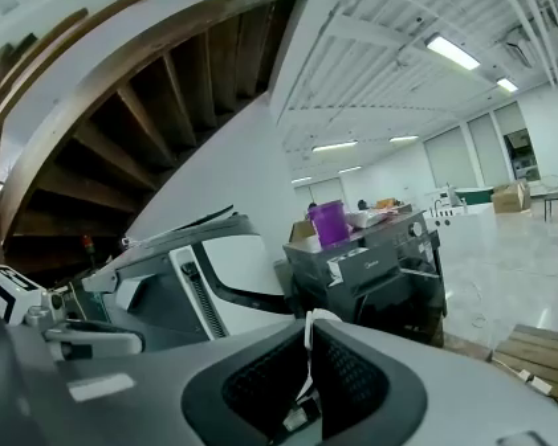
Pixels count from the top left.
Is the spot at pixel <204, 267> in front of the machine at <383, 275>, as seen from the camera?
no
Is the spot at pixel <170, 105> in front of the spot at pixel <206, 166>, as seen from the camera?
yes
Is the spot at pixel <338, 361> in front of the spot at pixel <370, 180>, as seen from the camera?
yes
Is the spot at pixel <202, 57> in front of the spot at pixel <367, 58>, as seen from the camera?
yes
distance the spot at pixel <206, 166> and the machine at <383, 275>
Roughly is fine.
74 in
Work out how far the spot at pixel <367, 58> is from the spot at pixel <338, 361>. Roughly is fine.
113 in
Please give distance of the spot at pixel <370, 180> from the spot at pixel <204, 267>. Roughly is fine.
216 in
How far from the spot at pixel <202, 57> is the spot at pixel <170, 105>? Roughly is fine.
14 in
